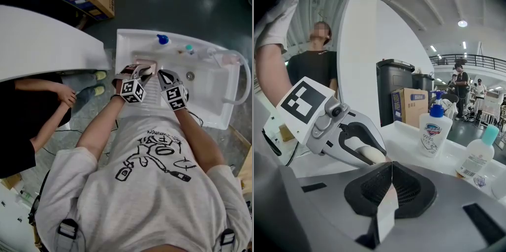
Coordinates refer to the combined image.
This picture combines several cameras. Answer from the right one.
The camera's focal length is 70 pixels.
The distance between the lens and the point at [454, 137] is 910 millimetres.
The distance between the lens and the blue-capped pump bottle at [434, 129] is 138 millimetres.
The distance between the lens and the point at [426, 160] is 169 millimetres.
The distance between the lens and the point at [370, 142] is 160 millimetres.
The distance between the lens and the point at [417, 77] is 1110 millimetres.
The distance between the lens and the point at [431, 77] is 1075 millimetres.
